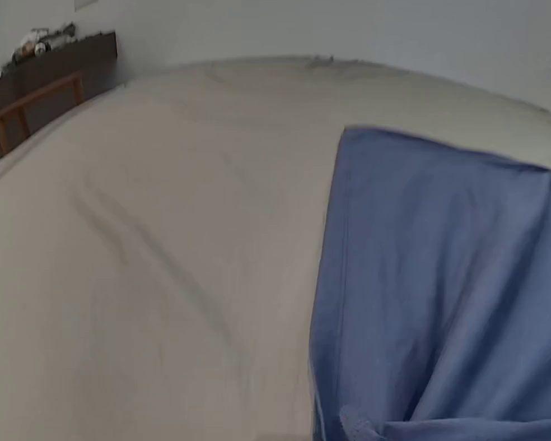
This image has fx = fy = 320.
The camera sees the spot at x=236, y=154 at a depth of 438 millimetres.
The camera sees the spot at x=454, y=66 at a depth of 1088 millimetres.
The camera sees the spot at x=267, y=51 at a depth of 1273 millimetres.
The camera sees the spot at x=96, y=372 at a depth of 187 millimetres.
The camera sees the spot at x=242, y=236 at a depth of 287 millimetres.
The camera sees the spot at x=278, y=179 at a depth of 373 millimetres.
